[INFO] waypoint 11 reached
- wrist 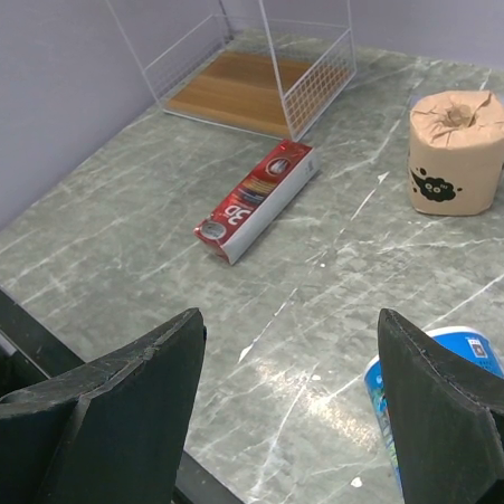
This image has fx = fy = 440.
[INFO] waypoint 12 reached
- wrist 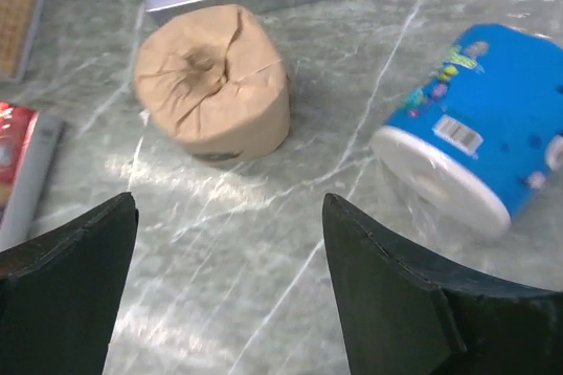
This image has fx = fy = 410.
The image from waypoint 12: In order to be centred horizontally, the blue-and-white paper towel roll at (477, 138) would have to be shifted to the left.
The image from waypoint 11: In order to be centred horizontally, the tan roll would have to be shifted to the left.
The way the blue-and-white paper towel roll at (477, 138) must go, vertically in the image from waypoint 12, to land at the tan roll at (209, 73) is up.
